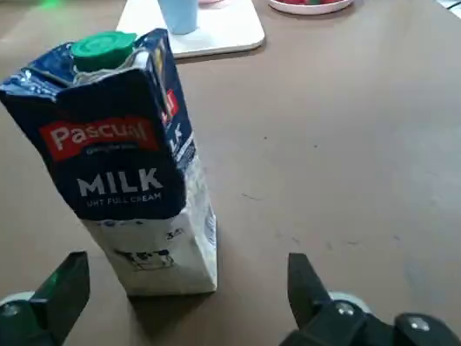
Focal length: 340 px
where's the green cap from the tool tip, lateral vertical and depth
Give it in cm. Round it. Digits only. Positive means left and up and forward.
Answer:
(+4, +10, +2)
